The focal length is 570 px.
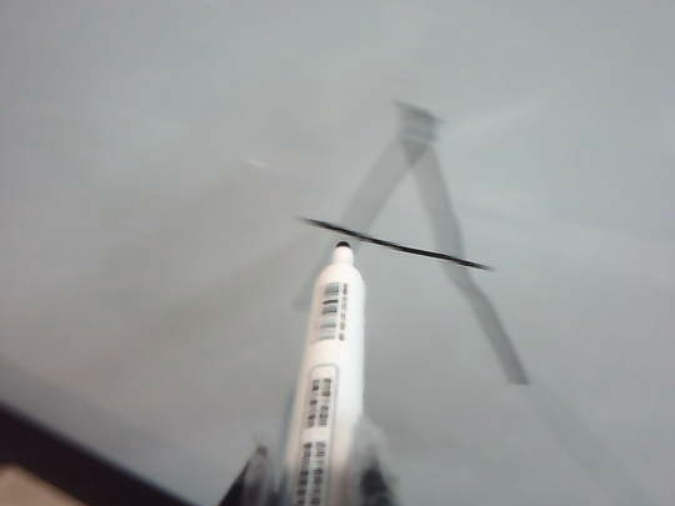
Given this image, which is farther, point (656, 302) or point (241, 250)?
point (241, 250)

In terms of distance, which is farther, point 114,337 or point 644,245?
point 114,337

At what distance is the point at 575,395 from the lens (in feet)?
0.776

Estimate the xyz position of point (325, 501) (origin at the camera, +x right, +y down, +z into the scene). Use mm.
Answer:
(-2, 36, 84)

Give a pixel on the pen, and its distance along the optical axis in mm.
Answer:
[325,414], 101 mm

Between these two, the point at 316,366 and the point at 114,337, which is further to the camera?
the point at 114,337

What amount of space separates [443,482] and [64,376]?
263 millimetres

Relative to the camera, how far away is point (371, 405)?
0.954ft

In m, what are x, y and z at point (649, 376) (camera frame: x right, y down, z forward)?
(0.121, 0.048, 0.218)

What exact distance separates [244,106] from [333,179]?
0.048 meters

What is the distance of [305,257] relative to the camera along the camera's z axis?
0.264 metres

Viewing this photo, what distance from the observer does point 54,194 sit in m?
0.315

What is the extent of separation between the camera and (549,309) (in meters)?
0.223

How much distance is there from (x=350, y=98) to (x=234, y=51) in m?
0.052

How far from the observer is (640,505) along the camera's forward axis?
247mm

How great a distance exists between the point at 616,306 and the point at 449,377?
0.082 meters

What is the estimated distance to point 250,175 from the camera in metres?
0.254

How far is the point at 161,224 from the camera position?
29.2 cm
